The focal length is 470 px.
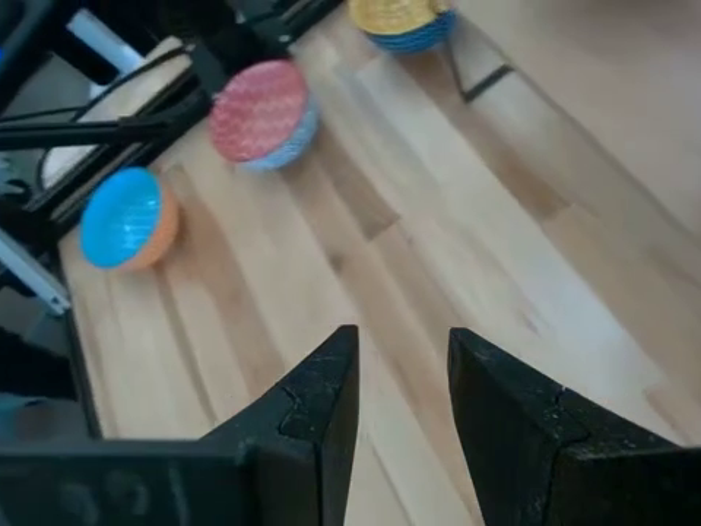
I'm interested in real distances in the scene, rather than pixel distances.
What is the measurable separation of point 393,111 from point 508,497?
0.481 metres

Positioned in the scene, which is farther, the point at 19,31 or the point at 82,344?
the point at 19,31

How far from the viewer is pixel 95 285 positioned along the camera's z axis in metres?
0.610

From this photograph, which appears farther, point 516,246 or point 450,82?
point 450,82

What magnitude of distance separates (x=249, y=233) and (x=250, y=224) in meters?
0.011

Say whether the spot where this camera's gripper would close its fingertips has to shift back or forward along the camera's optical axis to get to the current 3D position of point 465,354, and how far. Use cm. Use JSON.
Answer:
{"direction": "back", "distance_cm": 2.0}

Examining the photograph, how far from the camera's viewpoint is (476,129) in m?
0.463

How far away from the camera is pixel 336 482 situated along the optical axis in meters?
0.073

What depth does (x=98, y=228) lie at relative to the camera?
56.9 centimetres

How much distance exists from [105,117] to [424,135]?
505mm

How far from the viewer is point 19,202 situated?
0.645m

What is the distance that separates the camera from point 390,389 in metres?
0.416

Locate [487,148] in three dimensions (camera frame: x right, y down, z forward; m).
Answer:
(0.131, -0.110, 0.453)

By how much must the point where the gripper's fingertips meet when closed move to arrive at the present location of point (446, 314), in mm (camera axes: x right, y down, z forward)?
(72, 26, 308)

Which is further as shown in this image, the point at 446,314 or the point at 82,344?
the point at 82,344

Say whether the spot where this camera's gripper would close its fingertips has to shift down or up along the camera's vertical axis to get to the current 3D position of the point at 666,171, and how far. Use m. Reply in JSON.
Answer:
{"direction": "up", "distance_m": 0.066}

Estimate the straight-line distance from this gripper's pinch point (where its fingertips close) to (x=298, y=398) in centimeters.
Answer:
4.3

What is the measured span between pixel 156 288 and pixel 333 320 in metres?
0.241

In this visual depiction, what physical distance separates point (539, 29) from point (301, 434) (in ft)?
1.012

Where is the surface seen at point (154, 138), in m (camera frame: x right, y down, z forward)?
(-0.257, -0.164, 0.623)

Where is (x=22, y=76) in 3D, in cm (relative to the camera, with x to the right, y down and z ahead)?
(-56.4, -32.0, 81.7)

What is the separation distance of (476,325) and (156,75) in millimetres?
587

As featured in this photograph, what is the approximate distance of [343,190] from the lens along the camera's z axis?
0.504m

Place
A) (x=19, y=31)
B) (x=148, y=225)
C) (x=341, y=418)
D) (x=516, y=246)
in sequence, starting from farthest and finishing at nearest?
(x=19, y=31) → (x=148, y=225) → (x=516, y=246) → (x=341, y=418)

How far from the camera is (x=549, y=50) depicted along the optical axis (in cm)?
28.3

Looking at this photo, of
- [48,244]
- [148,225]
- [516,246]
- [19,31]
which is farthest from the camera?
[19,31]

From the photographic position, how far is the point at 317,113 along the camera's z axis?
21.67 inches
